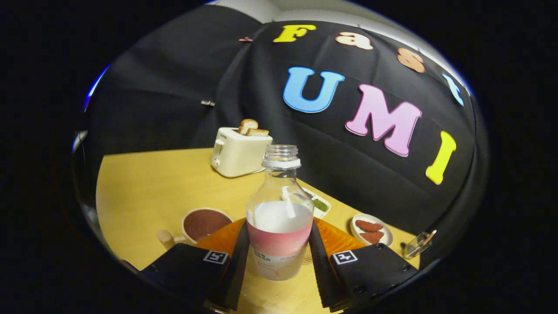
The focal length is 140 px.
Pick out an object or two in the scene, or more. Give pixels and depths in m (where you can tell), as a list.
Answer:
- white cup (205,224): 0.170 m
- cream toaster (239,152): 0.450 m
- yellow table (144,192)

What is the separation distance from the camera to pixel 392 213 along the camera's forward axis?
1.758 ft

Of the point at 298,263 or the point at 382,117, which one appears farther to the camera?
the point at 382,117

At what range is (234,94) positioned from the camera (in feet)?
3.06

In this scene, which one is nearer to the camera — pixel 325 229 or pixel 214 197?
pixel 325 229

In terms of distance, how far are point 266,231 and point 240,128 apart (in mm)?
483

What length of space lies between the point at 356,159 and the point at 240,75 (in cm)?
106.2

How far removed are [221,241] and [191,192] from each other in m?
0.34

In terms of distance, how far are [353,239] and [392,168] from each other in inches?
25.14

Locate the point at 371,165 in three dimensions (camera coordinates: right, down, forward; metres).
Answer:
(0.418, 0.015, 0.583)

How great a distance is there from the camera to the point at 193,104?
82.0 cm

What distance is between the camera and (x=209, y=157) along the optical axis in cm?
61.5

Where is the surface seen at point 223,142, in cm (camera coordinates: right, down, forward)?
(-19.3, -7.4, 43.6)

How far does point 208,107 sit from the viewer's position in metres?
0.92

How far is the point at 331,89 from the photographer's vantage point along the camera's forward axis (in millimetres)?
618

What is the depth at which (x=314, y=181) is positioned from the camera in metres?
0.73

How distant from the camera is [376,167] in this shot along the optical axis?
1.875 feet

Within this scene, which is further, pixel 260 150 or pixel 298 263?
pixel 260 150
